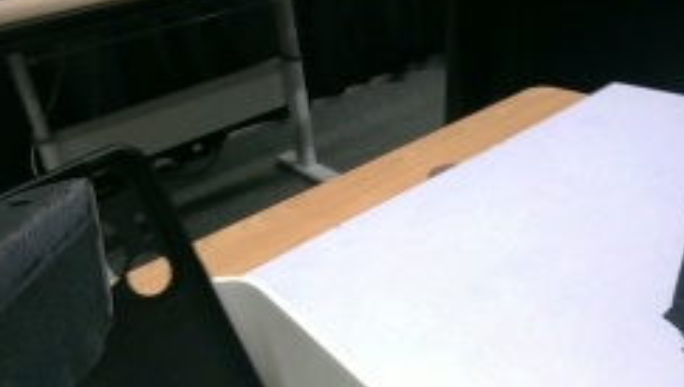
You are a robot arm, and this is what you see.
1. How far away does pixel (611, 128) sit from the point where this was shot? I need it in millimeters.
578 millimeters
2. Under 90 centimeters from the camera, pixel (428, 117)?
no
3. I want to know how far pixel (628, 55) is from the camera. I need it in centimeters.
137.1 centimeters
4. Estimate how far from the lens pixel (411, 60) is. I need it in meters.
2.715 meters
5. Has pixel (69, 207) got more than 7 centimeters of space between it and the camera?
yes
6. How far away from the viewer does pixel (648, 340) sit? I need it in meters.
0.334 meters
